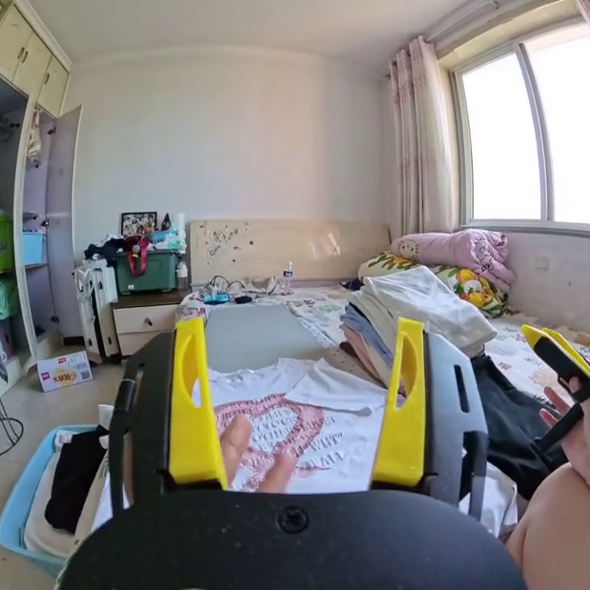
Tell which is farther away: the surface at (367, 168) or the surface at (100, 308).
Answer: surface at (367, 168)
Depth of the surface at (275, 345) from the viewer? I need it in feet. Just the number.
Answer: 3.4
How far is the surface at (381, 381) from where the picture was taken? I need it in feet. Just the number.
Answer: 2.3
Estimate the camera's range to the surface at (222, 151). I need it in feet. Just the number.
Answer: 7.6
The surface at (191, 219) — depth? I need it in feet. Just the number.
Answer: 7.8
Compute the depth of the surface at (348, 472) in camera coordinates. I need it in feet. Just the number.
Answer: 1.2
I'd like to know the distance between the surface at (222, 151) and the surface at (367, 168). I need it in feet. Just the number.
Answer: 5.0
